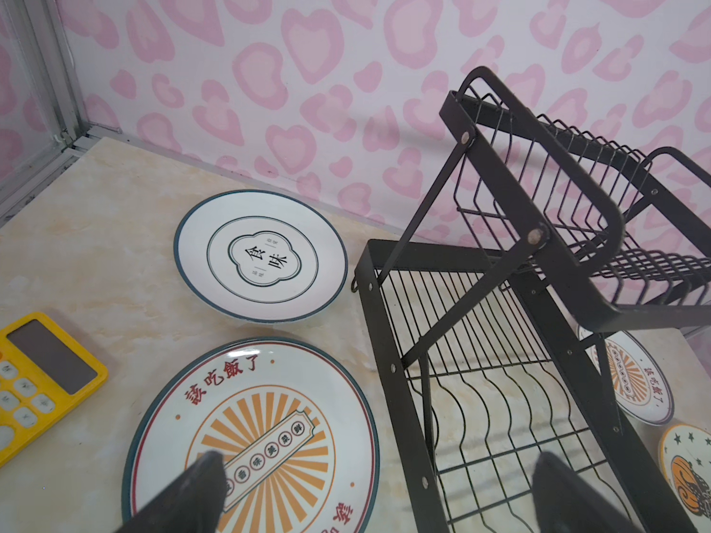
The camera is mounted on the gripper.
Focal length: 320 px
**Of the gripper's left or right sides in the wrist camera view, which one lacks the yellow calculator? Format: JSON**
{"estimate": "right"}

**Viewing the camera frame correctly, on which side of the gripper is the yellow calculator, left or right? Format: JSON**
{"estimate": "left"}

